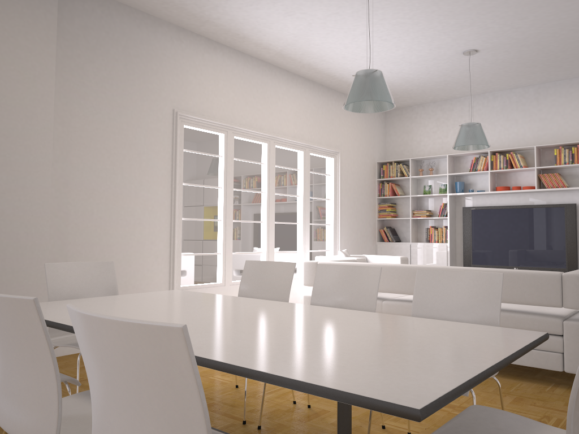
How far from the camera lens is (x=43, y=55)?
435cm

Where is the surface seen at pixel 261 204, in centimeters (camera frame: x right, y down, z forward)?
(-38, -2, 679)

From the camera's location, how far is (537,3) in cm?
511

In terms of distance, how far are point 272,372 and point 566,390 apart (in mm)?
3168

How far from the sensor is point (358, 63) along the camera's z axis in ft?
22.7

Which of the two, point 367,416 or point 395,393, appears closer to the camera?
point 395,393

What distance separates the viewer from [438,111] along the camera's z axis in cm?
882

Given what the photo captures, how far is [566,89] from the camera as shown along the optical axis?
7547 mm

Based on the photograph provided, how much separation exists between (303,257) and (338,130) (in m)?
2.25

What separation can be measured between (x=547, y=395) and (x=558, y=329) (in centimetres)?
50

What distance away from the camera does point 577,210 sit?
7.30 meters

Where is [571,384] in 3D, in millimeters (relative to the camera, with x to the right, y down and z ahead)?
(2139, 1352, 3805)

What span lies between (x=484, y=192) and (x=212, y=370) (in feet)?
18.0

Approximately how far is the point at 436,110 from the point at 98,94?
5.97 metres

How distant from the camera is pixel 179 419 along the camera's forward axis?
1072 mm

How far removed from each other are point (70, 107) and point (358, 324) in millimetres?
3736

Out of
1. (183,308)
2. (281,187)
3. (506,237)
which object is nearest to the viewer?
(183,308)

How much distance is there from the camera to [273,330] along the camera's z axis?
2.04 metres

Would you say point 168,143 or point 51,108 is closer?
point 51,108

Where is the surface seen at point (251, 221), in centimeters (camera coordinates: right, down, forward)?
(-50, 19, 663)

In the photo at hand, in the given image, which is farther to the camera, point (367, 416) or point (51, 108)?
point (51, 108)

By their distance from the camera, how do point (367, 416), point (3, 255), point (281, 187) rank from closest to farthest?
1. point (367, 416)
2. point (3, 255)
3. point (281, 187)

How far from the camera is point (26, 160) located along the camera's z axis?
421cm
